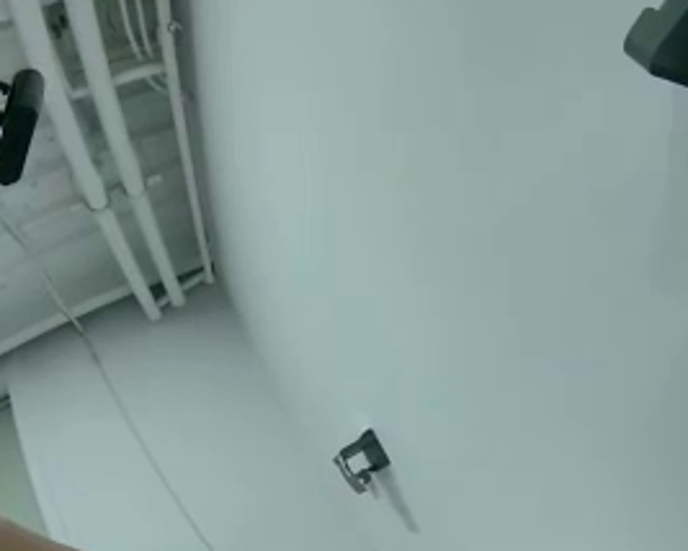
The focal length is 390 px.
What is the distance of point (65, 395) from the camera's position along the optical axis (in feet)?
6.60

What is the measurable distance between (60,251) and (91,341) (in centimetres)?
59.9

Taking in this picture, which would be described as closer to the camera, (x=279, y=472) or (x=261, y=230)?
(x=261, y=230)

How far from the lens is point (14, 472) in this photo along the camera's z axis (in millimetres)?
1788

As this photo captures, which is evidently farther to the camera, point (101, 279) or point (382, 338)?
point (101, 279)

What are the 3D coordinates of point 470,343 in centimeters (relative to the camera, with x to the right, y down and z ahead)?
(18.5, 9.3, 55.4)

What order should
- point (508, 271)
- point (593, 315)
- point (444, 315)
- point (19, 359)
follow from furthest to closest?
point (19, 359) > point (444, 315) > point (508, 271) > point (593, 315)

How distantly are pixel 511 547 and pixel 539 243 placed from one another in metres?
0.53

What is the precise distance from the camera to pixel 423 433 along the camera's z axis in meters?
0.76

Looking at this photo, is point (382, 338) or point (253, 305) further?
point (253, 305)

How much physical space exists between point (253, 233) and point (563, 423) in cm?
121.4

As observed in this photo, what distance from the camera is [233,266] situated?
77.79 inches

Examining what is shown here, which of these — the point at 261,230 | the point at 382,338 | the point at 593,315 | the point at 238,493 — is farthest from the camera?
the point at 238,493

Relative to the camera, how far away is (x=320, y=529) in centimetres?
177.2

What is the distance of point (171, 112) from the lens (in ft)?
6.34

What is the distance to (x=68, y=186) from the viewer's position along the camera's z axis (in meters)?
1.87

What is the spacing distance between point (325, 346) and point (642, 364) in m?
0.89

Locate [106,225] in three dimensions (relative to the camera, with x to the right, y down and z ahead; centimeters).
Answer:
(-108.2, -28.8, 172.5)

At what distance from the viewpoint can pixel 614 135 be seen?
31.3 centimetres

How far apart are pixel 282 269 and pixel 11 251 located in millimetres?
1737

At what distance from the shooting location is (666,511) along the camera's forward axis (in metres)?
0.29

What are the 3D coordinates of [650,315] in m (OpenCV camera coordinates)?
(0.277, 0.017, 0.308)

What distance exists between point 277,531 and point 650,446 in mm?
1966
